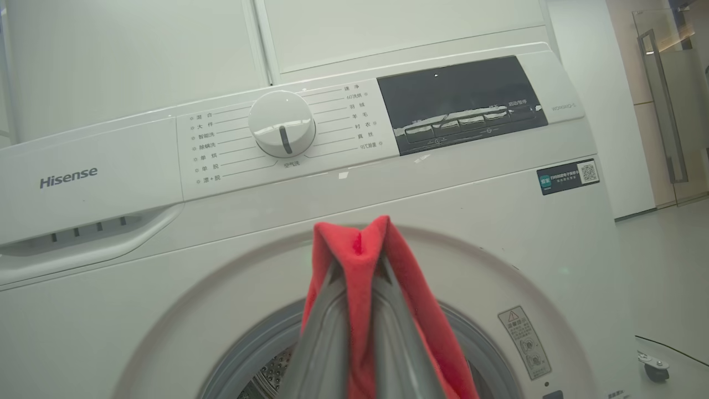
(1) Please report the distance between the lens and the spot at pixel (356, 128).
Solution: The spot at pixel (356, 128) sits about 9.1 inches away.
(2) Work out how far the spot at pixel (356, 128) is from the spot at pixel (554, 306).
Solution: Around 9.2 inches.
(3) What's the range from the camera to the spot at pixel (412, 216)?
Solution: About 9.0 inches.
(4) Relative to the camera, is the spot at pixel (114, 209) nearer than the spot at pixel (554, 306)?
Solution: yep
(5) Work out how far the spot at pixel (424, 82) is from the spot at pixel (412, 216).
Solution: Close to 4.8 inches.
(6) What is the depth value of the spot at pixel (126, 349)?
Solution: 8.1 inches, roughly.
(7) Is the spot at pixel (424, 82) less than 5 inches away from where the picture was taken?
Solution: nope
